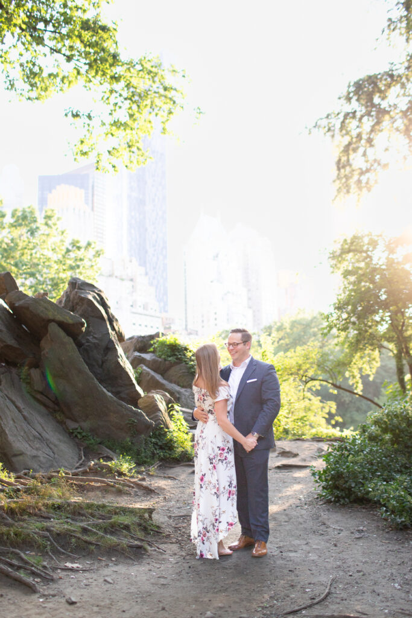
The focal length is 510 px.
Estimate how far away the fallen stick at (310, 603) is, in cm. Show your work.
Edge pixels: (284, 615), (335, 577)
True span ≈ 42.9 cm
Span in pixels = √((335 - 284)² + (615 - 577)²) = 64 px
Depth = focal length · true span / span in pixels = 510 · 42.9 / 64 = 341.9 cm
